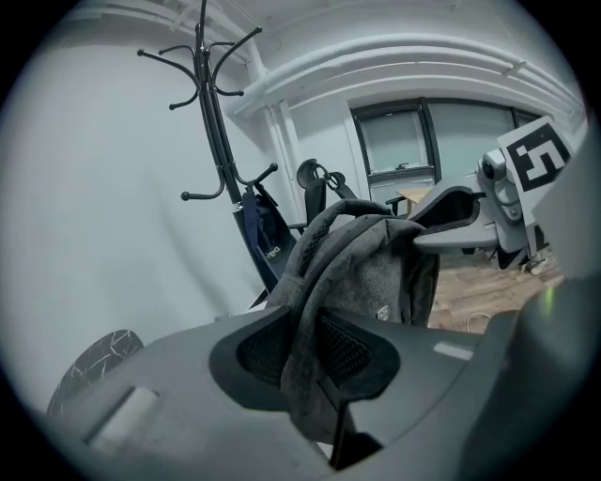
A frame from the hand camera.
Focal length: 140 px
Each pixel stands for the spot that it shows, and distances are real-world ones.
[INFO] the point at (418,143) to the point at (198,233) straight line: 256.0 centimetres
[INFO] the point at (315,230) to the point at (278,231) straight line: 35.3 centimetres
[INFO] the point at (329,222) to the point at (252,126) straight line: 208.6 centimetres
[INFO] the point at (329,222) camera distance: 12.2 centimetres
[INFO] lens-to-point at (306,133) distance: 146.5 centimetres
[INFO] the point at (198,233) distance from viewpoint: 91.8 centimetres
